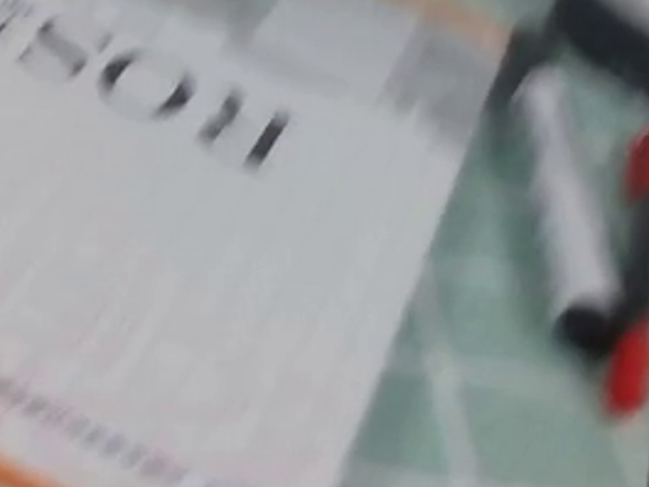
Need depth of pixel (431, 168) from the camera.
42.1 cm

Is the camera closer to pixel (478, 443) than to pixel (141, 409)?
Nope

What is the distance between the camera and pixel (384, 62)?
46.0 cm

